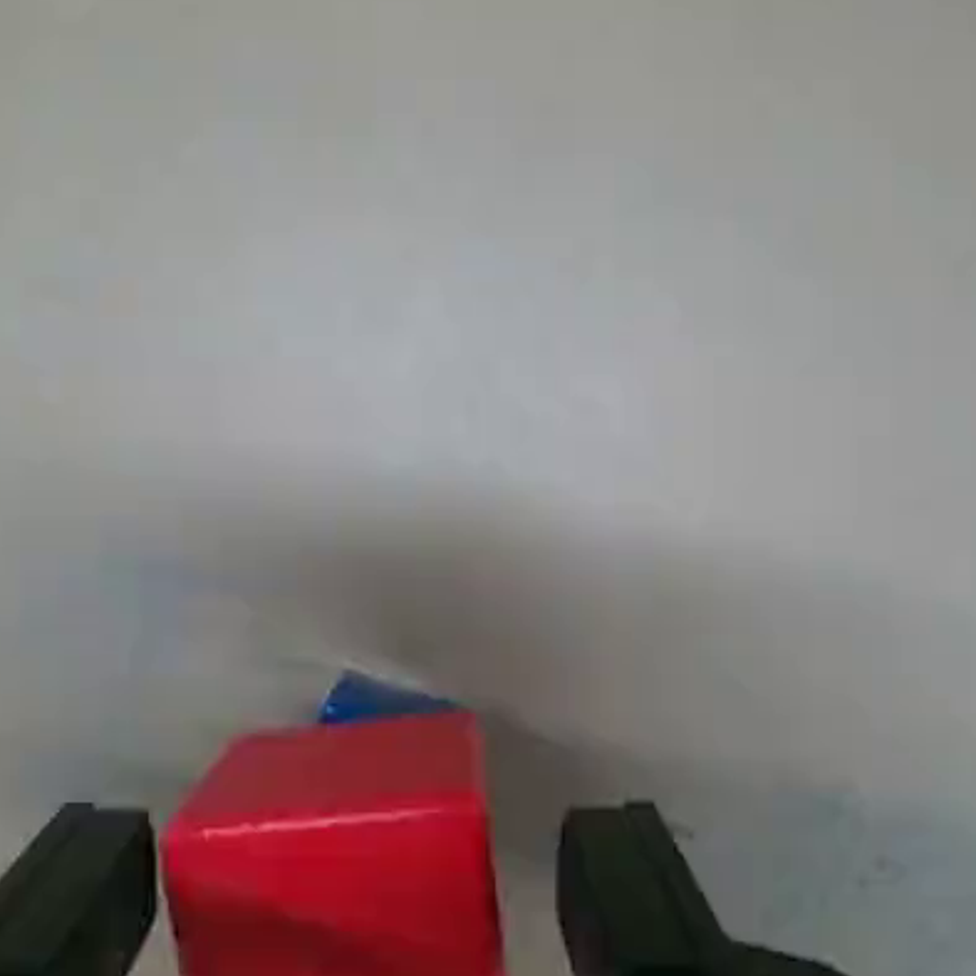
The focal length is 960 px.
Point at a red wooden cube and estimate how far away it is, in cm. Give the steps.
Position in the image: (325, 855)
Edge pixels: (175, 938), (496, 904)
Span in the image = sqrt((496 - 175)^2 + (938 - 904)^2) = 323 px
Real span ≈ 4.6 cm
Distance = focal length * real span / span in the image = 960 * 4.6 / 323 = 13.7 cm
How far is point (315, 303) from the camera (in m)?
0.25
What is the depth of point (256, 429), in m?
0.25
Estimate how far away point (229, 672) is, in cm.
25.1
